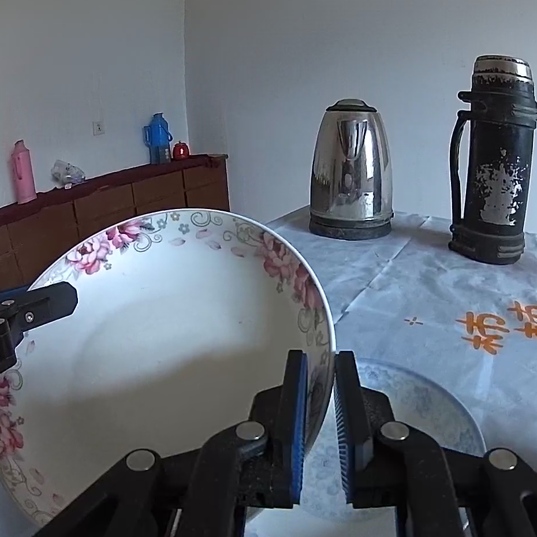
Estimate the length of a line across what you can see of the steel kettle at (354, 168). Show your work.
True size ≈ 14.4 cm
Edge pixels: (312, 168), (390, 169)
Apparent size = sqrt((390 - 312)^2 + (169 - 168)^2) = 78 px
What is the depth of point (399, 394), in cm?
25.3
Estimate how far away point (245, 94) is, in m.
2.202
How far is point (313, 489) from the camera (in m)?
0.193
